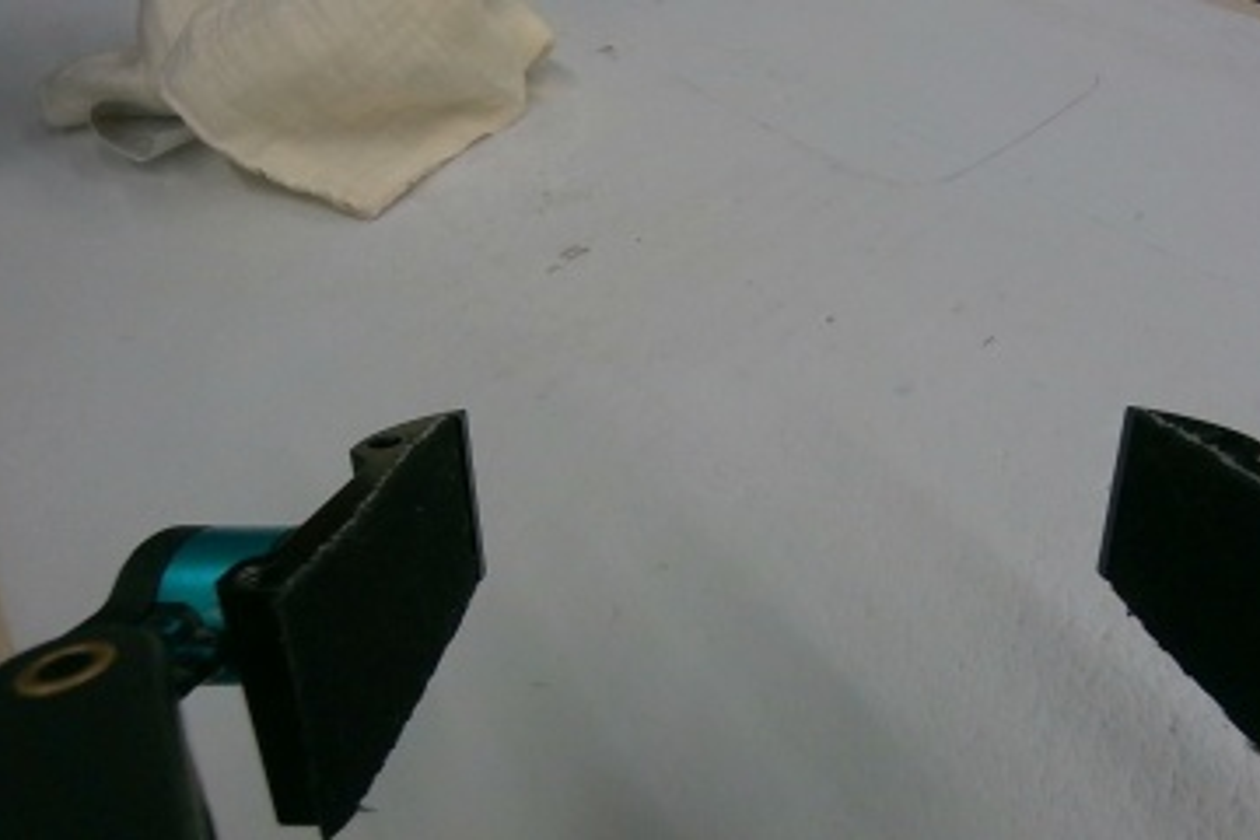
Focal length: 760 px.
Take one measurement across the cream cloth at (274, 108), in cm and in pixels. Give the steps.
Physical span: about 18.7 cm
Edge pixels: (43, 108), (523, 108)
Span in pixels = 523 - 43 = 480 px
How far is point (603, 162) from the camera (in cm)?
27.3
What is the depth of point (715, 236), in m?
0.24
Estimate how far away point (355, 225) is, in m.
0.25
